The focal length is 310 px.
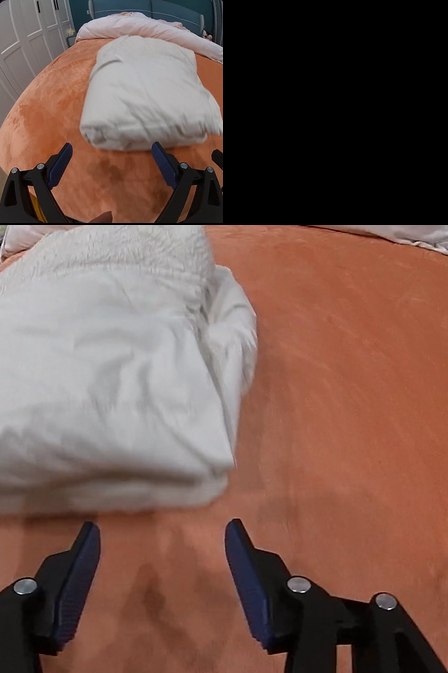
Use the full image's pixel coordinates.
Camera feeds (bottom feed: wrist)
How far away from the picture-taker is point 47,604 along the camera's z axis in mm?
61

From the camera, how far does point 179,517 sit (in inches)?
8.19

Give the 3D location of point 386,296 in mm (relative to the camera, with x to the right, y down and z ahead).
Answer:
(285, -244, 416)

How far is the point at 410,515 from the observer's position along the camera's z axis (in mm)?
205

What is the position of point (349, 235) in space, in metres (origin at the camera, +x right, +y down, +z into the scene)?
(0.388, -0.580, 0.657)

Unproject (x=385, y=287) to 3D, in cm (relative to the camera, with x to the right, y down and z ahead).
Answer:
(30.5, -27.9, 44.1)

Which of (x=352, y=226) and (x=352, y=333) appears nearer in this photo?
(x=352, y=333)

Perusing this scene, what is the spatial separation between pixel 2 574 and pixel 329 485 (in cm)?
25.6

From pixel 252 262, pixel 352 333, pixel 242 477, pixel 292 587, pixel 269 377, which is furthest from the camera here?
pixel 252 262

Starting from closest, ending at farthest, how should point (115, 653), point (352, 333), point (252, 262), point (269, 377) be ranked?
point (115, 653)
point (269, 377)
point (352, 333)
point (252, 262)

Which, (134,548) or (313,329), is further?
(313,329)

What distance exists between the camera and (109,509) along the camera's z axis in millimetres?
203

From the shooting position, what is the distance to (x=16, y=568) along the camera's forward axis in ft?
0.576

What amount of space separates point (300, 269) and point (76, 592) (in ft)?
1.813

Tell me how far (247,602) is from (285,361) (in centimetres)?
26.4

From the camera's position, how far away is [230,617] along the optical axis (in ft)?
0.554

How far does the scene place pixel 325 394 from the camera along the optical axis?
27.8 centimetres

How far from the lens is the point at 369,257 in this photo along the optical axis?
54.3 cm

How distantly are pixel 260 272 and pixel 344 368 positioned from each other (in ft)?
0.854

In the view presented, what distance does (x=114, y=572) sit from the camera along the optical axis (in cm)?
18.3

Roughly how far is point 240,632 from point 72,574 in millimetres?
129

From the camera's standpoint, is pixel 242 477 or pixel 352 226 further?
pixel 352 226

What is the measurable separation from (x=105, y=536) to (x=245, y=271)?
1.488ft
